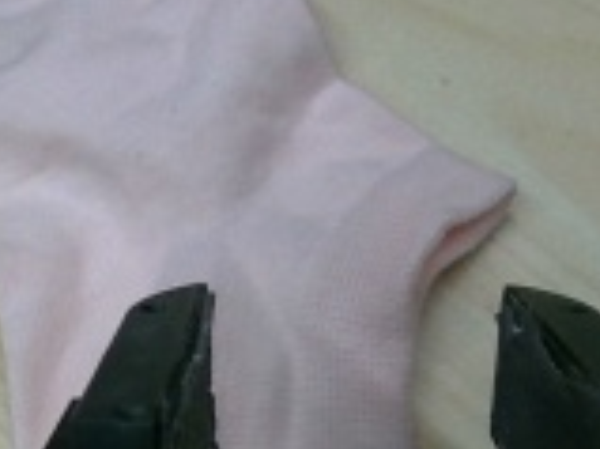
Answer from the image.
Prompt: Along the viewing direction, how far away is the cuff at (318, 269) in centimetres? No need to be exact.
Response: Maybe 15 cm.

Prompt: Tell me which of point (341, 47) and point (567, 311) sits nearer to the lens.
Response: That would be point (567, 311).

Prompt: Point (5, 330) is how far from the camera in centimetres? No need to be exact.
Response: 15 cm, roughly.

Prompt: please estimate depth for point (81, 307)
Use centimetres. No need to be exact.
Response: The depth is 15 cm.

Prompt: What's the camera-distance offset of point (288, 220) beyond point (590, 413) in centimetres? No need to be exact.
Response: Roughly 8 cm farther from the camera.

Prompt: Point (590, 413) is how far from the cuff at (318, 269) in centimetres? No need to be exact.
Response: It comes to 8 cm.

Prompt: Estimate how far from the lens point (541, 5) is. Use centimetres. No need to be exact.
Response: Its depth is about 17 cm.

